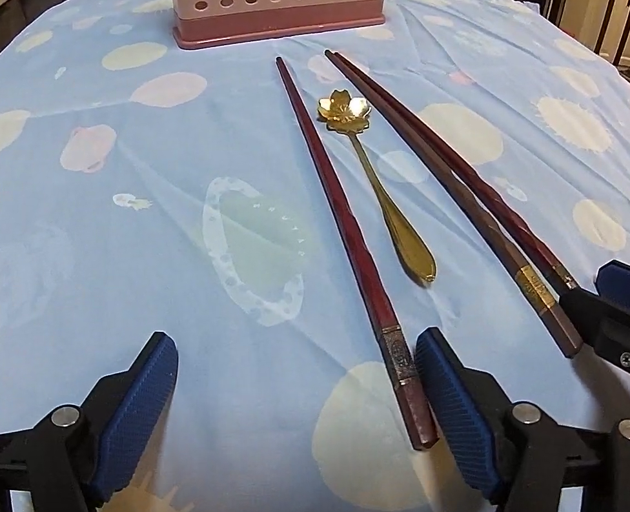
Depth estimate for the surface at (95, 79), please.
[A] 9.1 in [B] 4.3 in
A
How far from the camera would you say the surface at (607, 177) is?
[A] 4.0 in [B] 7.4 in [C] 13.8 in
B
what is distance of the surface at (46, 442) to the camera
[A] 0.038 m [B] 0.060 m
B
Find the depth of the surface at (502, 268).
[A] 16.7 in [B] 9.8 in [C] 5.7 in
C
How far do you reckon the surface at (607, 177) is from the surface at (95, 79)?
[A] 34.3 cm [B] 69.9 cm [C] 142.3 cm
A
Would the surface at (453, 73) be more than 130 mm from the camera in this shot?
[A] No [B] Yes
B
